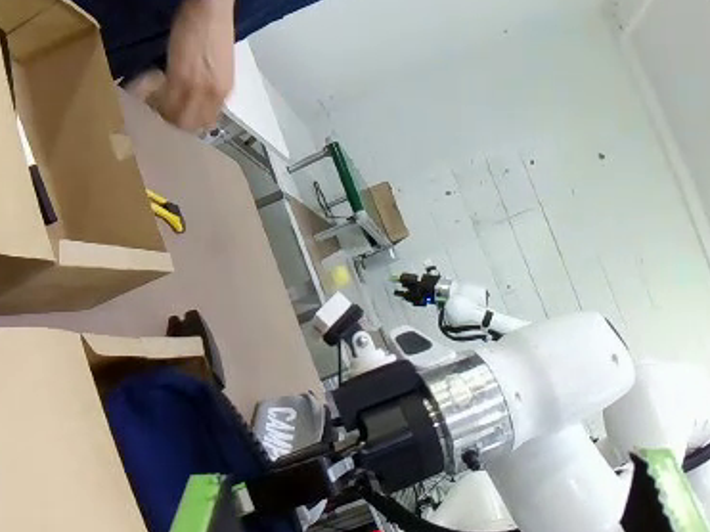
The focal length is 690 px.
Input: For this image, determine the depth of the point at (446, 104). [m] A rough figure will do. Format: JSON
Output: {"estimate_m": 3.53}
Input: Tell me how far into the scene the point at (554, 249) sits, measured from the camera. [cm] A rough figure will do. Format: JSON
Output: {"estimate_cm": 343}
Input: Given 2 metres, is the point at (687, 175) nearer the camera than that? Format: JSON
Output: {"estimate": false}
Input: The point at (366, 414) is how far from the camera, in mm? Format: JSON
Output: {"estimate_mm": 481}
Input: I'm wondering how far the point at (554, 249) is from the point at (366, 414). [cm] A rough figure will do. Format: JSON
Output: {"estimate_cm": 312}
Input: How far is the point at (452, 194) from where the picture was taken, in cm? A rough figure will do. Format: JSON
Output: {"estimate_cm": 349}
